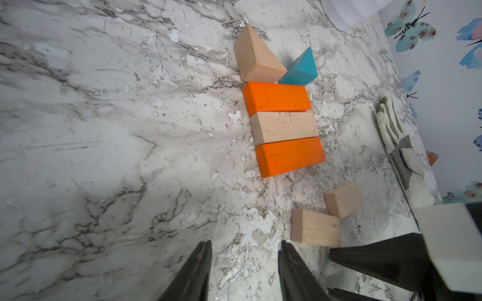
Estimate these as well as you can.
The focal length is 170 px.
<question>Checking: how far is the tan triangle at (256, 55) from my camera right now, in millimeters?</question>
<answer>About 156 mm from the camera.</answer>
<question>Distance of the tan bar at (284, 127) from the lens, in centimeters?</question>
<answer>The depth is 17.5 cm.</answer>
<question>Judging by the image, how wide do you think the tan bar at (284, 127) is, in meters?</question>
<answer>About 0.029 m, judging by the image.</answer>
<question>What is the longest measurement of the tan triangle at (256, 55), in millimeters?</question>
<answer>About 55 mm.</answer>
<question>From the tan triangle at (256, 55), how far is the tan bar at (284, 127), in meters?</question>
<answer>Just about 0.069 m.</answer>
